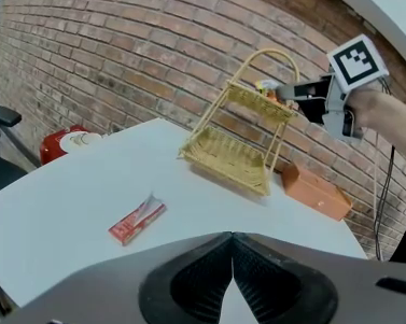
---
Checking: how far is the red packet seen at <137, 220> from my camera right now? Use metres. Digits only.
0.21
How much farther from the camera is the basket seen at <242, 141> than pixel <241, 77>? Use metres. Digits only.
0.09
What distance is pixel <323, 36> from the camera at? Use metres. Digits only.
0.37
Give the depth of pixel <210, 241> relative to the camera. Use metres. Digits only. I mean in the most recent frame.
0.10
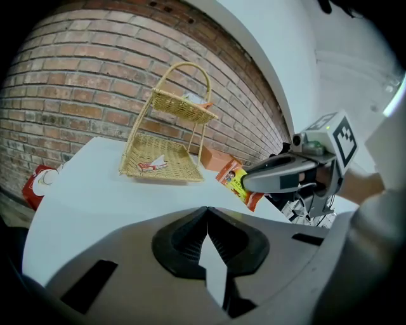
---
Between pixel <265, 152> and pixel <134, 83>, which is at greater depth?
pixel <265, 152>
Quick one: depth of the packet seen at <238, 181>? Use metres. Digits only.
0.14
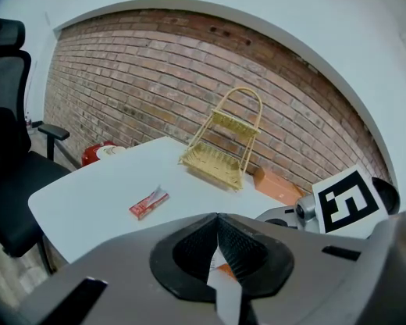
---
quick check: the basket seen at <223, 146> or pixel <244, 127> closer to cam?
pixel <244, 127>
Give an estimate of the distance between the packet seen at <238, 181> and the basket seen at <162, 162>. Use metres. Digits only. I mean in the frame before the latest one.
0.24
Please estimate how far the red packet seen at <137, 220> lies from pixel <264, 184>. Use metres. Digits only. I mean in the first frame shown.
0.28
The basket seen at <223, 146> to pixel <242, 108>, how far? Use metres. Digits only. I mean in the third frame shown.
0.21
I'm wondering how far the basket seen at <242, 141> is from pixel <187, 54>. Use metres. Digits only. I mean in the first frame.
0.37
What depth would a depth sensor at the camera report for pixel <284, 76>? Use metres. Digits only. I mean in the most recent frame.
0.42
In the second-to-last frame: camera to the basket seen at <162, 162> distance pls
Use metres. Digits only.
0.29
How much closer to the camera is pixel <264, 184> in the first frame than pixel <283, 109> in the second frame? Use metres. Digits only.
0.32
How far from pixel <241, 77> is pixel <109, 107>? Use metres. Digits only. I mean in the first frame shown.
0.56
